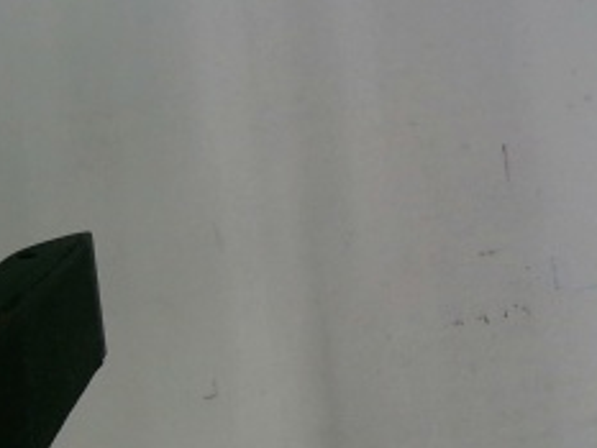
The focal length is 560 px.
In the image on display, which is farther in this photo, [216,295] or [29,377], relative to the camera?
[216,295]

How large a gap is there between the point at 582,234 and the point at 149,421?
0.647ft

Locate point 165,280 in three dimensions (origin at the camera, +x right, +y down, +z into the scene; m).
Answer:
(-0.055, 0.023, 0.230)

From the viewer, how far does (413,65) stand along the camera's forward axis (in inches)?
9.21

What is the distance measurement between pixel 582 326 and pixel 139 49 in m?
0.22

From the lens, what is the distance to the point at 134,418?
0.749 ft

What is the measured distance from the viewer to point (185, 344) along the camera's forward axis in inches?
9.03

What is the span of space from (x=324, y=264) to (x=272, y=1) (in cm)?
11.3

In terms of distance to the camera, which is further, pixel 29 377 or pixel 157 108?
pixel 157 108

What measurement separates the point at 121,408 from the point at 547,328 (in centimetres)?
18.0

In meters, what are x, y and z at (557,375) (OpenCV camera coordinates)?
(0.109, 0.064, 0.233)

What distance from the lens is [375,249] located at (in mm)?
232

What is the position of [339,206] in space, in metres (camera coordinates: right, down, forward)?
(0.017, -0.007, 0.232)

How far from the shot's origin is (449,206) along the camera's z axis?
0.23 meters

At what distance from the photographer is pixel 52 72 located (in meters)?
0.23

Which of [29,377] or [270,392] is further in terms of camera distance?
[270,392]

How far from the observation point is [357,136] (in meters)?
0.23

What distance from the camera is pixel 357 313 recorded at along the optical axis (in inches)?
9.10

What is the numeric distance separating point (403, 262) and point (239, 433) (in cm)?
9.8

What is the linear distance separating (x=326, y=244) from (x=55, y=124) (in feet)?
0.40

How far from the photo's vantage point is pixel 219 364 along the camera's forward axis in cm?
22.9
